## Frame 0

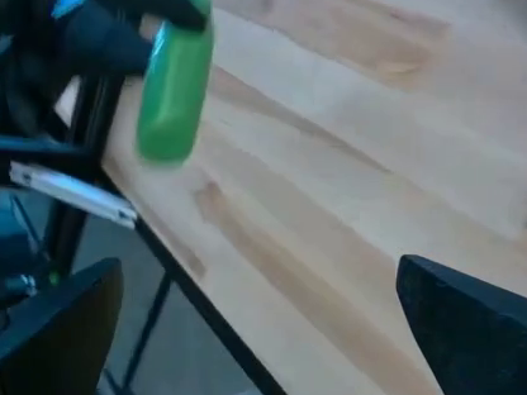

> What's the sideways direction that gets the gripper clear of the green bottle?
Right.
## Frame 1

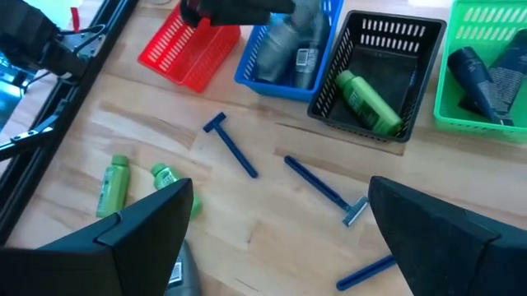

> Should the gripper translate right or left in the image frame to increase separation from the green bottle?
Left.
